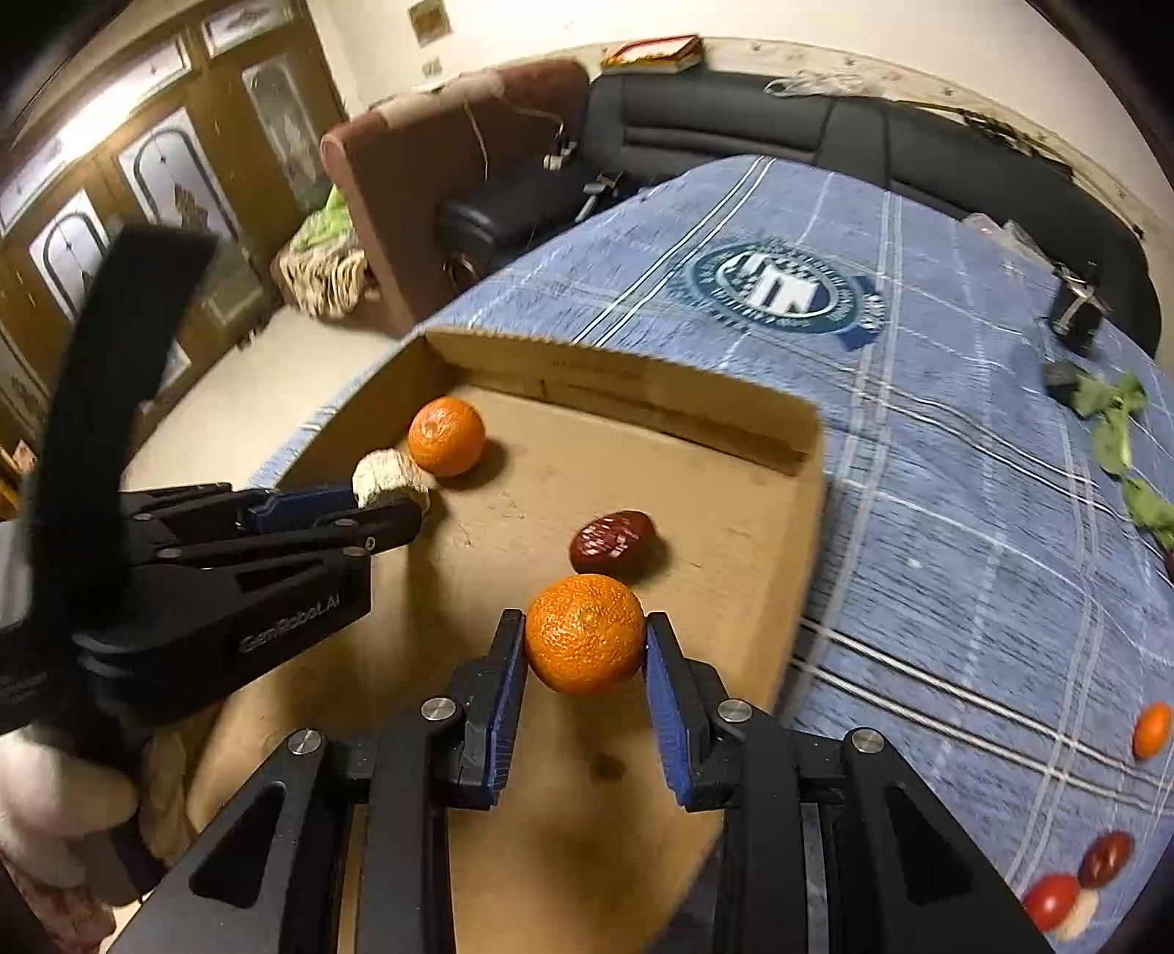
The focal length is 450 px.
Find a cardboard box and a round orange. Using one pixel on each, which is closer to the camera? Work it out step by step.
Cardboard box: pixel (585, 859), depth ≈ 11.2 cm
Round orange: pixel (446, 435), depth ≈ 18.3 cm
Compare the depths: 11.2 < 18.3
Closer: cardboard box
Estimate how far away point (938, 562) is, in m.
0.14
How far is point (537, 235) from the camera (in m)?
1.10
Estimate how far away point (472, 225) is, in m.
1.08
